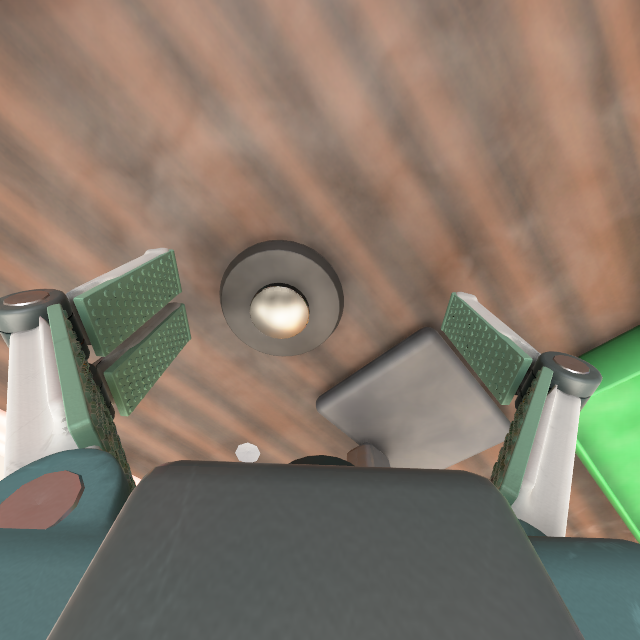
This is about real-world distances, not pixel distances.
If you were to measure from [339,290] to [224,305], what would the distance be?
0.081 meters

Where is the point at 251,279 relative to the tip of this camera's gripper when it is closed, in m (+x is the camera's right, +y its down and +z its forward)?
(-0.043, -0.017, 0.008)

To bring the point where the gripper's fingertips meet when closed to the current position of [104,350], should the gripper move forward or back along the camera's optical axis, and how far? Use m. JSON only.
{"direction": "back", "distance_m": 0.064}

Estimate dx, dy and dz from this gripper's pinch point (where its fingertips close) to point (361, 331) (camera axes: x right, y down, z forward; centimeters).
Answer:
(3.5, 1.9, 4.3)

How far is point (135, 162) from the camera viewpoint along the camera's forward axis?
0.163m

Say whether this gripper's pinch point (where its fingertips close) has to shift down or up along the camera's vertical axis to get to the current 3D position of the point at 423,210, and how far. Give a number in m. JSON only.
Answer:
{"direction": "up", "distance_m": 0.059}

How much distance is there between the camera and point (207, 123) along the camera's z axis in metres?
0.154

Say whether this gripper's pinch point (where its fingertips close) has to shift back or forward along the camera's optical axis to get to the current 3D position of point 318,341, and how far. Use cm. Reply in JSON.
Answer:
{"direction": "forward", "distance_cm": 3.3}

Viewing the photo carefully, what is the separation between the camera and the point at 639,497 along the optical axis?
32.2 cm

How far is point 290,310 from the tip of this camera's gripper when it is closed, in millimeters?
20

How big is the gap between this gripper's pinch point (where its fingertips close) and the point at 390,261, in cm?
6.1

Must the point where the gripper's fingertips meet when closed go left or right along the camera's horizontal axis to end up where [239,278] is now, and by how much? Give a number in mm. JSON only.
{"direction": "left", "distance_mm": 51}

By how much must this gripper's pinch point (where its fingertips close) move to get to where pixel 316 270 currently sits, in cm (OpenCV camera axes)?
(0.0, -2.2, 0.6)

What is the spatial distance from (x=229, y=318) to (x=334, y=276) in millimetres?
80

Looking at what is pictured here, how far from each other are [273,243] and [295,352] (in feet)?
0.270

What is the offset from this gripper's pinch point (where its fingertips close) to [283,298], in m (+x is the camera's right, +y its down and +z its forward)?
(-0.021, -0.004, 0.006)

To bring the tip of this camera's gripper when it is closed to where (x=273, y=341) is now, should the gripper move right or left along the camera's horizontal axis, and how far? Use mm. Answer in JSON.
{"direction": "left", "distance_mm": 32}

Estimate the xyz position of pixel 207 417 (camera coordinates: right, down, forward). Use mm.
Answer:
(-107, 92, 265)

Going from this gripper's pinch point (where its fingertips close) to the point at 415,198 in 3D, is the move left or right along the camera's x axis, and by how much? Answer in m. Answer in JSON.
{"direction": "right", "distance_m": 0.061}

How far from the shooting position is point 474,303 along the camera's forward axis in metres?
0.156
